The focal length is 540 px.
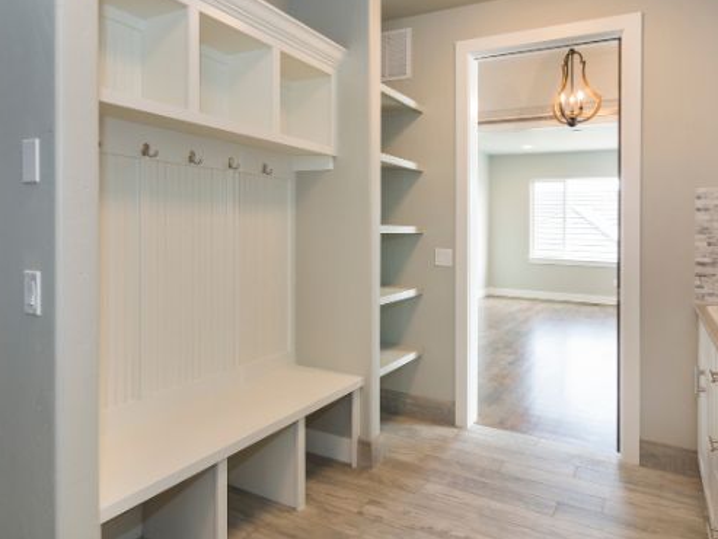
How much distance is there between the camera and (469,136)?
130 inches

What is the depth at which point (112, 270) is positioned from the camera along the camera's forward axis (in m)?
2.03

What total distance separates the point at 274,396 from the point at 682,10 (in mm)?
2845

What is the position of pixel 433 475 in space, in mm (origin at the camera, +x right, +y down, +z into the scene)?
(380, 1046, 2808)

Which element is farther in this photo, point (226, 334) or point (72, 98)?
point (226, 334)

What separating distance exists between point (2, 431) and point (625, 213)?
291 cm

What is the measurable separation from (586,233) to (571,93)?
202 inches

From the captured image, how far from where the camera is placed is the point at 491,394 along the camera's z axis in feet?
13.6

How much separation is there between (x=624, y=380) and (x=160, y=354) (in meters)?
2.40

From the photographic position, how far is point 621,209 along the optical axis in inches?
115

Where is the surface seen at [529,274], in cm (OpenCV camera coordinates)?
(297, 7, 936)

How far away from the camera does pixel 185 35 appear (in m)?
1.95

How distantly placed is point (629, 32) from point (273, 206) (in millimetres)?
2133

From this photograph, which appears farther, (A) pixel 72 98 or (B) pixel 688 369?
(B) pixel 688 369

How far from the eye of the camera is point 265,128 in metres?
2.35

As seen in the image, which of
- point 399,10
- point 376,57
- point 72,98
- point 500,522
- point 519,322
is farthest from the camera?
point 519,322

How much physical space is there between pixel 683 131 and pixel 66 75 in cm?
284

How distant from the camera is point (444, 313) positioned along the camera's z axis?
3.46 meters

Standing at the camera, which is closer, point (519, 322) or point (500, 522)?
point (500, 522)

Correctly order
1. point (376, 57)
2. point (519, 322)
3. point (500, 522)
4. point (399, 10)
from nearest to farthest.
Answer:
1. point (500, 522)
2. point (376, 57)
3. point (399, 10)
4. point (519, 322)

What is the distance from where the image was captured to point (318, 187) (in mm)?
2934

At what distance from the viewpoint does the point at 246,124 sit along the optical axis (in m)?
2.28

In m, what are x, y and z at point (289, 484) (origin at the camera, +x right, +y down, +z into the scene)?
(-0.32, 0.98, 2.51)
